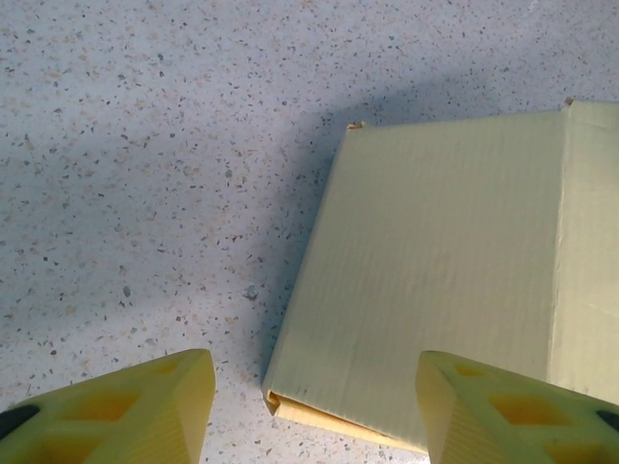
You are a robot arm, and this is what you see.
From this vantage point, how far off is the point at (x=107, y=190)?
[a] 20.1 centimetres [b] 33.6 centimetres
a
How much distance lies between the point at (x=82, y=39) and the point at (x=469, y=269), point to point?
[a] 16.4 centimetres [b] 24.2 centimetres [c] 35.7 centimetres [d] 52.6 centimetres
b
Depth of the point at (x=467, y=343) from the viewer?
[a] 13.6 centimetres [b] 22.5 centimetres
a
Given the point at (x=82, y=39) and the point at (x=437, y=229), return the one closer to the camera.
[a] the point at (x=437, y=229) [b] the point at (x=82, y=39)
a
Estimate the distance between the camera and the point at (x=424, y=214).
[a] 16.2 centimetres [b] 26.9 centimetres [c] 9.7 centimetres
a
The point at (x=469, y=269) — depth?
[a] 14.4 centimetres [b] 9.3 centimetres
a
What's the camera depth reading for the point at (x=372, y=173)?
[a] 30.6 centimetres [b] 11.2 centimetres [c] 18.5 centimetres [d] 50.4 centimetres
c
